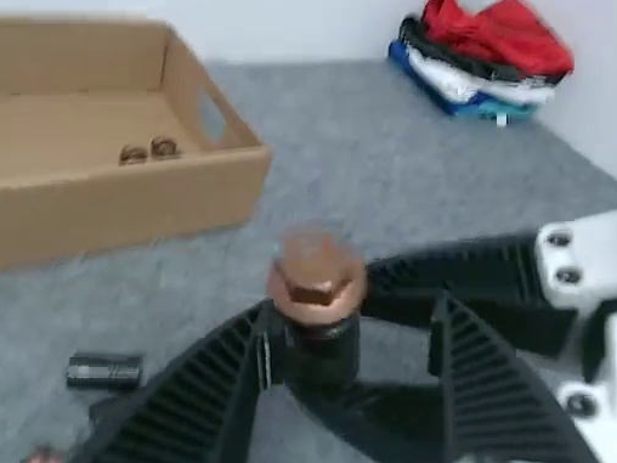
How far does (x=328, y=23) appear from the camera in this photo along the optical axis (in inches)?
24.52

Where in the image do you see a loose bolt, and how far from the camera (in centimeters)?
(40, 459), 24.1 centimeters

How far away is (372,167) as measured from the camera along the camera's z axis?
513 mm

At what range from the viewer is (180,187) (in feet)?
1.122

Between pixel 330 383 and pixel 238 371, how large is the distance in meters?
0.037

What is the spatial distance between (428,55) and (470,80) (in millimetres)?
67

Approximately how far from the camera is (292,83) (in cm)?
58.8

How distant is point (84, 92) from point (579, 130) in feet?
1.868

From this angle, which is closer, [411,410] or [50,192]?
[411,410]

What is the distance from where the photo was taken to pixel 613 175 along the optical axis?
65.7cm

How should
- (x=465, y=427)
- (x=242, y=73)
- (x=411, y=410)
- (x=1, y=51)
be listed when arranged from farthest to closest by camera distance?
1. (x=242, y=73)
2. (x=1, y=51)
3. (x=411, y=410)
4. (x=465, y=427)

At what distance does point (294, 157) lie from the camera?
19.19 inches

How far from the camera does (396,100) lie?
2.070 feet

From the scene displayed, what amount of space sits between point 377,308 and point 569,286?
4.9cm

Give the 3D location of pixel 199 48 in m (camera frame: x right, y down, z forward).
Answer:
(-0.109, -0.184, 0.551)

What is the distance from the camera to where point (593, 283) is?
13.0 centimetres

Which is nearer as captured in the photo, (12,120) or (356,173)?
(12,120)

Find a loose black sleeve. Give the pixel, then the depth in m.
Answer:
(105,371), 0.281 m

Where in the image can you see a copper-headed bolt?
(316, 271)

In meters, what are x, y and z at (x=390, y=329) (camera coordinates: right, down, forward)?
(0.056, 0.067, 0.375)
